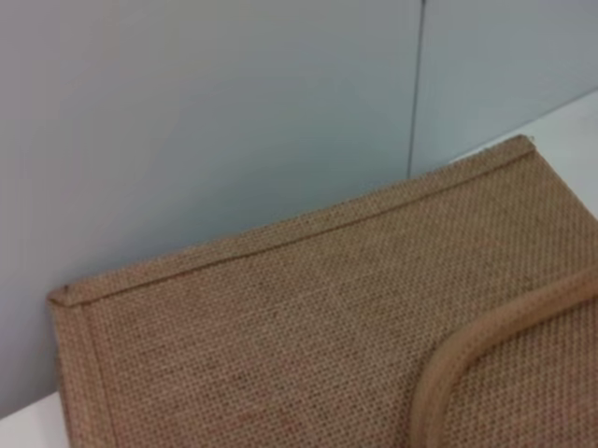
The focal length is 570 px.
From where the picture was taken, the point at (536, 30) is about 418 mm away.
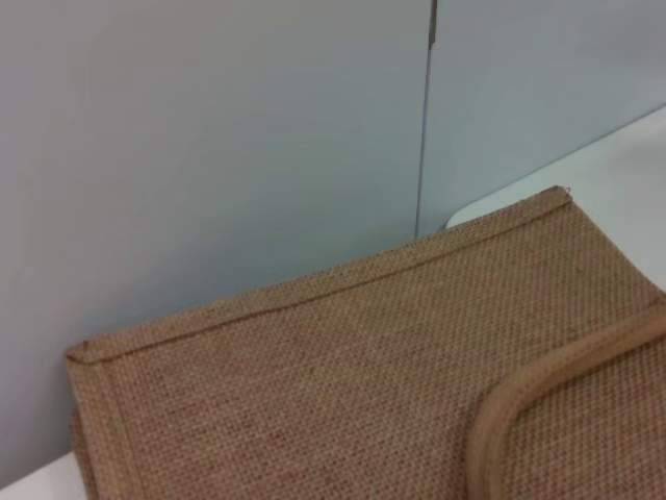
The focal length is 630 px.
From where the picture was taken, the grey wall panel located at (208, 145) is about 267 mm away.
